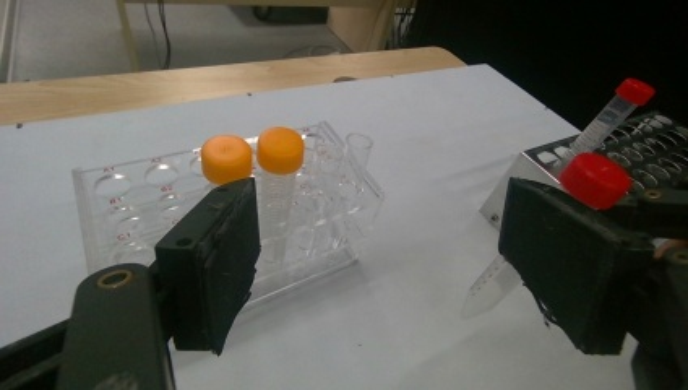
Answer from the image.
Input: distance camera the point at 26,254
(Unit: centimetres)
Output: 22.3 centimetres, roughly.
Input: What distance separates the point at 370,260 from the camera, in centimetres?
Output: It's 27.1 centimetres away.
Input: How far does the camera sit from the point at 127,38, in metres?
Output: Approximately 1.365 metres.
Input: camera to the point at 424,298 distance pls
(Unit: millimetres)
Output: 256 millimetres.
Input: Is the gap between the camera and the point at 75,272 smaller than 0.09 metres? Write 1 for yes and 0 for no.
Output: 0
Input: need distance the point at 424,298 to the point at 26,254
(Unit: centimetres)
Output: 26.5 centimetres or so.
